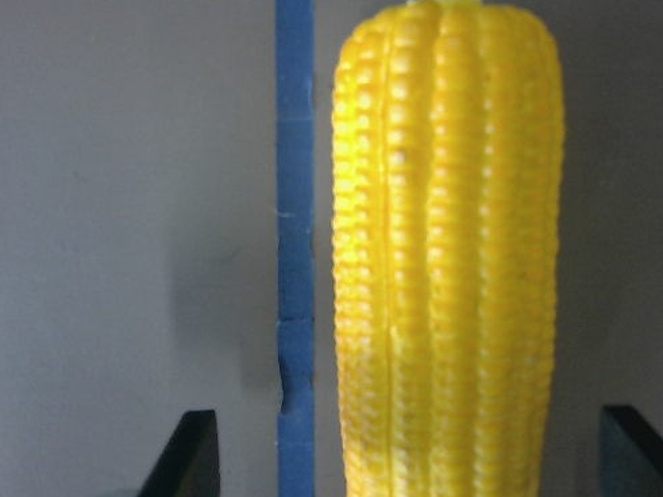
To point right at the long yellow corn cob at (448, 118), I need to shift one centimetre to the right and eight centimetres up.
